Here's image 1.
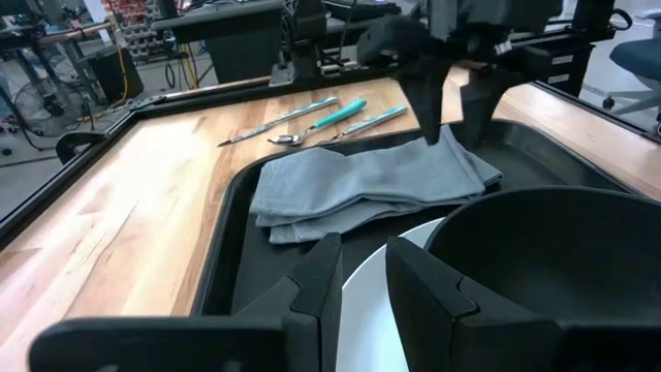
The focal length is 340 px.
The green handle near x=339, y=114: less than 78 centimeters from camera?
yes
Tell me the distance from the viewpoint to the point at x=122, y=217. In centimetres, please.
roughly 40.1 centimeters
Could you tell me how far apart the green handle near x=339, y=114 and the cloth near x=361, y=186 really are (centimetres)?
roughly 24.3 centimeters
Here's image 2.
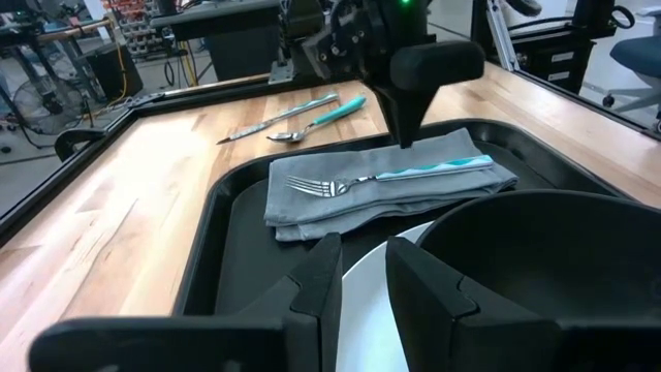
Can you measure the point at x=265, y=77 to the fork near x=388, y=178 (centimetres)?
roughly 51.9 centimeters
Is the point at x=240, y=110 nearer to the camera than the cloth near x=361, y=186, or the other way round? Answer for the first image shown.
the cloth near x=361, y=186
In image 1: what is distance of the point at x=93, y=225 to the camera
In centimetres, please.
roughly 39.6 centimeters
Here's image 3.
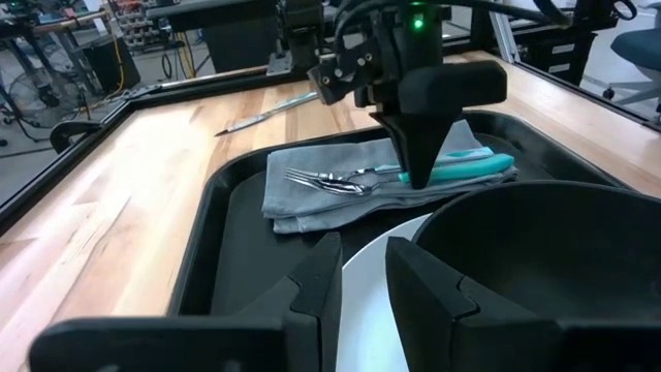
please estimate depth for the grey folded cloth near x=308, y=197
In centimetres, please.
roughly 31.9 centimeters
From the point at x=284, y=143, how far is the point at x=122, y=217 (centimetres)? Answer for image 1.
roughly 23.2 centimeters
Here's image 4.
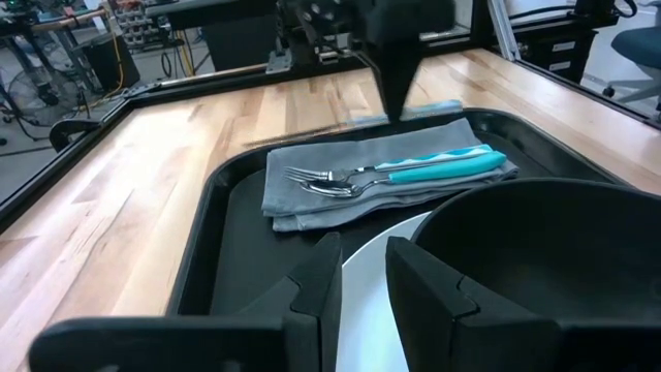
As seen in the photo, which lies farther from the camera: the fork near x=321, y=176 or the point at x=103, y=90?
the point at x=103, y=90
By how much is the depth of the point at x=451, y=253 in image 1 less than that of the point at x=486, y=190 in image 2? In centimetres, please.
12.7 centimeters
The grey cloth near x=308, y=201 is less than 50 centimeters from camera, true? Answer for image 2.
yes
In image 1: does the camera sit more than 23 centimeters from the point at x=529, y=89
yes
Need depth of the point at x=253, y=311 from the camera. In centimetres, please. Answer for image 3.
roughly 6.2 centimeters
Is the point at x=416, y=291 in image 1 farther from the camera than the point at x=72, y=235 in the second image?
no
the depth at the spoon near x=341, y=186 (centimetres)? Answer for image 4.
roughly 31.9 centimeters
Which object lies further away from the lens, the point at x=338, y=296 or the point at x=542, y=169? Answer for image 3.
the point at x=542, y=169
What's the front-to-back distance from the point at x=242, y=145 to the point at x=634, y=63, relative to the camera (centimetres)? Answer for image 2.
roughly 121.3 centimeters
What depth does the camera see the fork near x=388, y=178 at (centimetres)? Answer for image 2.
roughly 33.8 centimeters
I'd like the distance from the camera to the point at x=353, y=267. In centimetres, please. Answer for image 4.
roughly 22.4 centimeters
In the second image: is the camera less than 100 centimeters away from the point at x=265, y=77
yes
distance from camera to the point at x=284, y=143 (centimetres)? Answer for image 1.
roughly 50.1 centimeters
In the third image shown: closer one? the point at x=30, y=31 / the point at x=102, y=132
the point at x=102, y=132
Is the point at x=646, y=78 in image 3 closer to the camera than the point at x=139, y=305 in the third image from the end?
no
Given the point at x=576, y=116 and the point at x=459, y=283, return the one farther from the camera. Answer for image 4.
the point at x=576, y=116
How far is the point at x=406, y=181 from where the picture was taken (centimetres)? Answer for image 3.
roughly 31.1 centimeters
